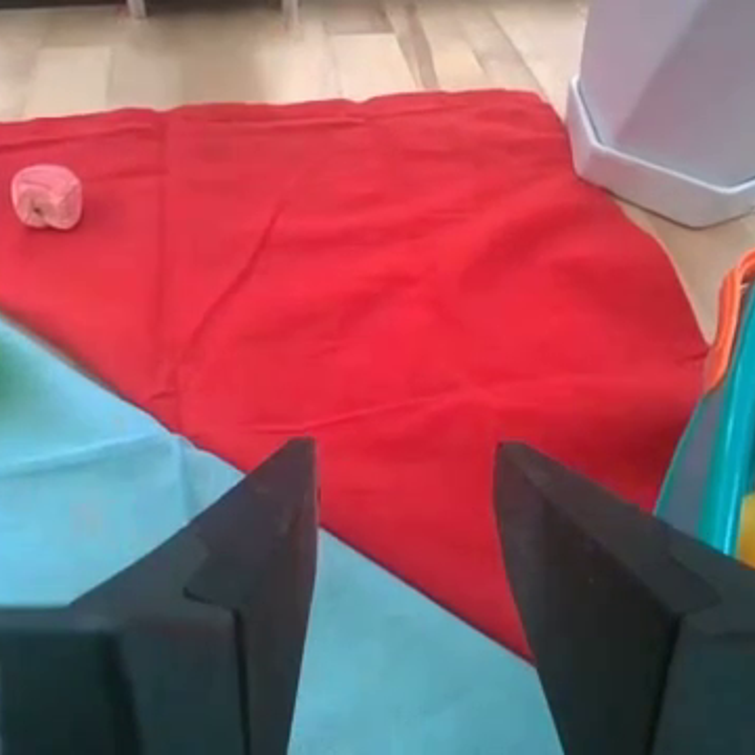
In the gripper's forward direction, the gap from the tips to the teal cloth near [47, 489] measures 12.0 cm.
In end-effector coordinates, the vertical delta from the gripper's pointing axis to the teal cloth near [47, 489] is 7.0 cm down.
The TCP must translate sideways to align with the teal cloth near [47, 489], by 11.6 cm left.
